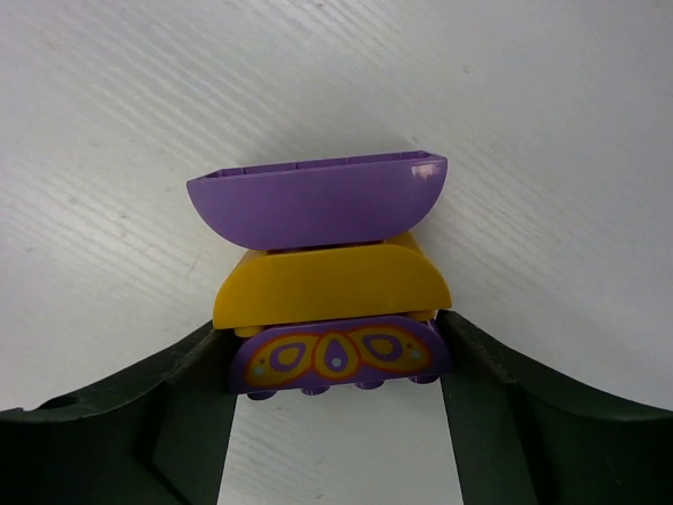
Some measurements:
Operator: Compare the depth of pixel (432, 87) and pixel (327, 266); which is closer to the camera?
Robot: pixel (327, 266)
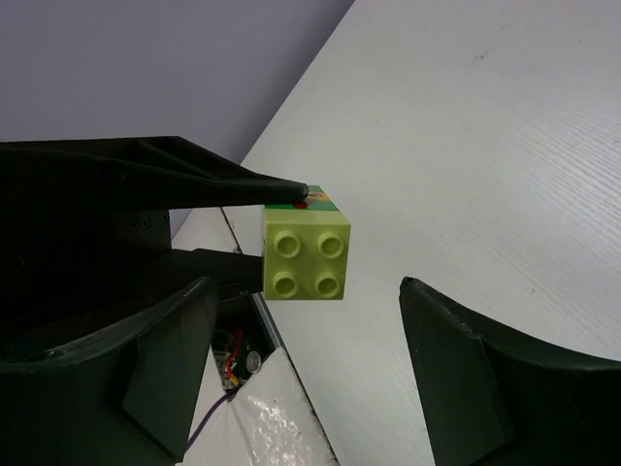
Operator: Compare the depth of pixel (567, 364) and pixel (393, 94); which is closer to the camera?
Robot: pixel (567, 364)
